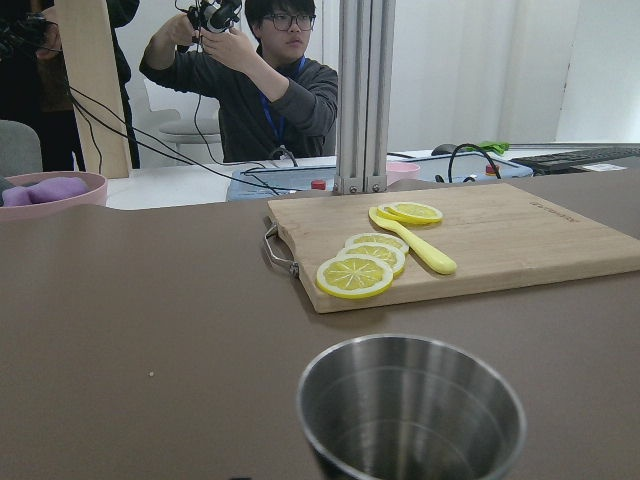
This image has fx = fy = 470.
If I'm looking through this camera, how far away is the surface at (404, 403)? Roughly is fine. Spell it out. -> Twelve centimetres
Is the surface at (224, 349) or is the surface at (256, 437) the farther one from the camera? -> The surface at (224, 349)
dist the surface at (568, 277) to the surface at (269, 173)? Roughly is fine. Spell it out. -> Seventy-four centimetres
